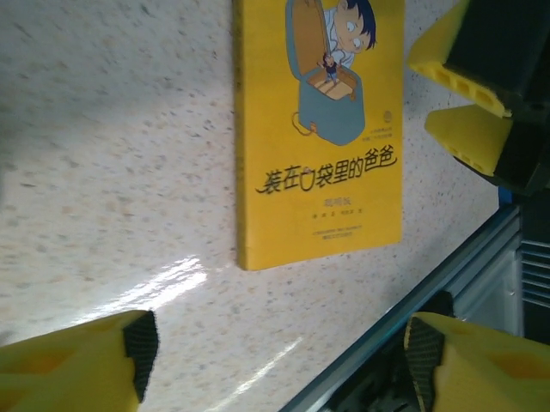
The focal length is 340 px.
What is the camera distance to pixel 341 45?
233 millimetres

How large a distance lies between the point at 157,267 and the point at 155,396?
3.23 inches

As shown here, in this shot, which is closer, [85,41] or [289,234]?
[85,41]

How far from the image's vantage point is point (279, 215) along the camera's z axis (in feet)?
0.731

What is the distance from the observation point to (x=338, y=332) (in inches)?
11.55

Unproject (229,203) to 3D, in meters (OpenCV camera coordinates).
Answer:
(-0.029, -0.001, 0.214)

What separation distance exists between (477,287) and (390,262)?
0.210m

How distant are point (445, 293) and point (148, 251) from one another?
1.130ft

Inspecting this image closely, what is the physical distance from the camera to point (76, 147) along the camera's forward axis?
0.162 m

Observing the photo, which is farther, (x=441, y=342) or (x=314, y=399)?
(x=314, y=399)

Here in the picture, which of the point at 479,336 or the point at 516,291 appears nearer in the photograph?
the point at 479,336

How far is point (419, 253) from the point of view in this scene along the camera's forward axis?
0.354 m

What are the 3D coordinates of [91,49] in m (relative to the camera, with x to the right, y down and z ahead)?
(-0.089, -0.076, 0.160)

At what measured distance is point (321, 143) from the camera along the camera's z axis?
0.767ft

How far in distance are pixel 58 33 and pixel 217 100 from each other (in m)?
0.083

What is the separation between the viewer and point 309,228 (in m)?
0.237

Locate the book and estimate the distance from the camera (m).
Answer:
(322,146), 0.235 m

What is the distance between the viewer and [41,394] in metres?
0.054
